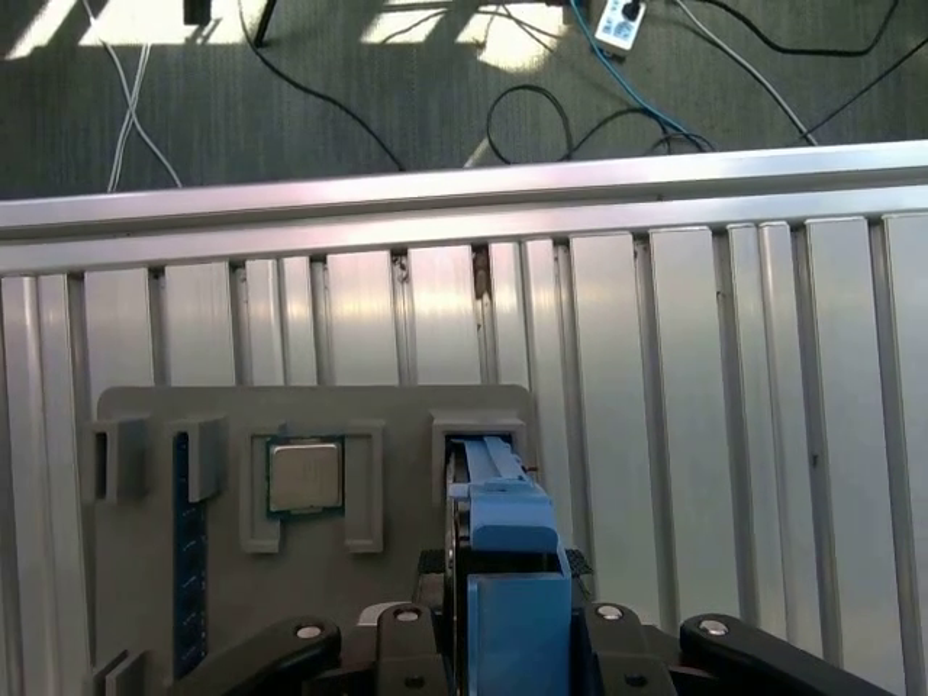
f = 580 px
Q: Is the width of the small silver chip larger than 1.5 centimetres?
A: yes
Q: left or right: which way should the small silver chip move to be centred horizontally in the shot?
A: right
